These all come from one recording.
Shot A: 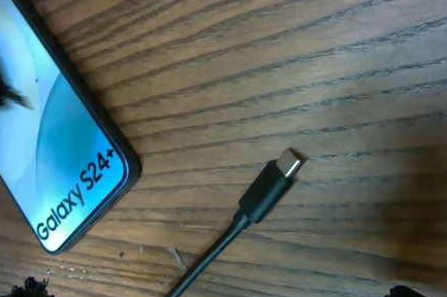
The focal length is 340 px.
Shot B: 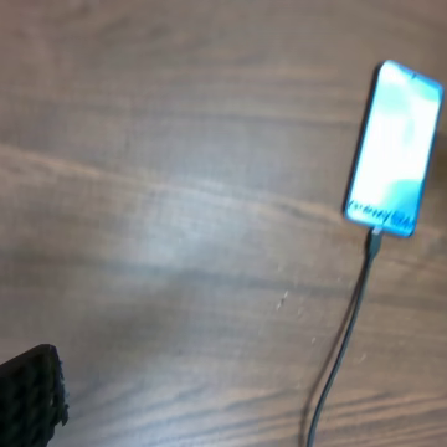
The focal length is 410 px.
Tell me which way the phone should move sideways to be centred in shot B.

left

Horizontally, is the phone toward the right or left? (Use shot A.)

left

